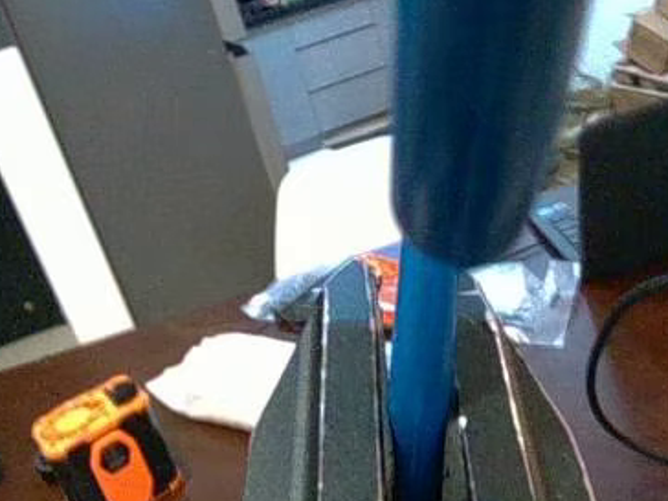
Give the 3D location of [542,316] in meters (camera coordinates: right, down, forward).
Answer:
(0.155, 0.049, 0.559)

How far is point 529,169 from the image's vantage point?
6.4cm

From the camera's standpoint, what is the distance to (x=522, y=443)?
74 millimetres

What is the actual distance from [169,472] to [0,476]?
0.183 metres

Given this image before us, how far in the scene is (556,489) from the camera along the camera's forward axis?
0.234ft

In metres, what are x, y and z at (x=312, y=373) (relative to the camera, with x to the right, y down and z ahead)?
(-0.002, 0.013, 0.082)

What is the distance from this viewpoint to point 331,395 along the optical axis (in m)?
0.078

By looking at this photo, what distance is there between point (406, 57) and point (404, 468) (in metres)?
0.041

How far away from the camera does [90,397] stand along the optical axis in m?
0.500

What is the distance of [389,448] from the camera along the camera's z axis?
7.6 cm

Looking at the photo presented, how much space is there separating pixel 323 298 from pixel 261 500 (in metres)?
0.028

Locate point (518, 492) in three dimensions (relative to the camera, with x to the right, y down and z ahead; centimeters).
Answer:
(1.7, 2.2, 7.0)

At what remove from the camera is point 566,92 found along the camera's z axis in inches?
2.51

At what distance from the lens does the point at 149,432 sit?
1.585ft

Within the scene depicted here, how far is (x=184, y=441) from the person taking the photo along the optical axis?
0.558 metres
